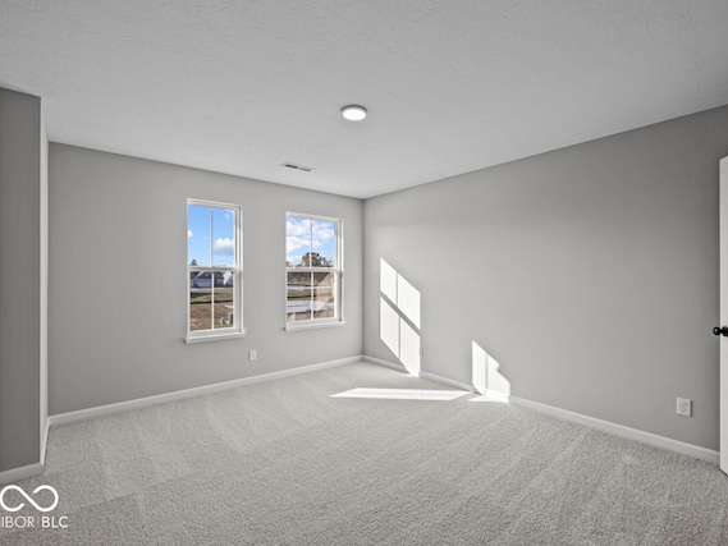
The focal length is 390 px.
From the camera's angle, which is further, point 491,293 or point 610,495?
point 491,293

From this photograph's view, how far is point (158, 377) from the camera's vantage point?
4.03 metres

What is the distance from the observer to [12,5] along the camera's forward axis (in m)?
1.75

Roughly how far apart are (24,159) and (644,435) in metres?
4.82

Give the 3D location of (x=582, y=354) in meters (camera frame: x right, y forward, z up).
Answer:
(1.93, 3.34, -0.72)

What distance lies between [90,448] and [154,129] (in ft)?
8.23

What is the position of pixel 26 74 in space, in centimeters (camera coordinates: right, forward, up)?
(-198, 235, 117)

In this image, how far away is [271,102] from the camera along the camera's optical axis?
265 centimetres

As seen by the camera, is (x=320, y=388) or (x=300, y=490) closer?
(x=300, y=490)

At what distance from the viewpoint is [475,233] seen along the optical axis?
168 inches

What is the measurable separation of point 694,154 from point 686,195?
0.95ft

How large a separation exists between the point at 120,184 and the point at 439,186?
337 centimetres

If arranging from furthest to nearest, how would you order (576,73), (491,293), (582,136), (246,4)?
1. (491,293)
2. (582,136)
3. (576,73)
4. (246,4)

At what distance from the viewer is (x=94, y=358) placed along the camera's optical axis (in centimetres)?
367

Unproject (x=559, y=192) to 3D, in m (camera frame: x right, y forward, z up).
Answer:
(1.81, 3.51, 0.74)

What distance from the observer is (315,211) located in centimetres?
531

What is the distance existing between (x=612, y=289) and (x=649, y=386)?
0.79m

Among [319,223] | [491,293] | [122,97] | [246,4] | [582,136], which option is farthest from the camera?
[319,223]

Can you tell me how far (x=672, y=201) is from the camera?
2.82 meters

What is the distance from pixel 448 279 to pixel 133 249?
3345mm

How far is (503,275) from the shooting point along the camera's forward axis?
13.1 feet

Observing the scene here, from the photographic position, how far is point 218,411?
3788mm

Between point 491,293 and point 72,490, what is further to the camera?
point 491,293
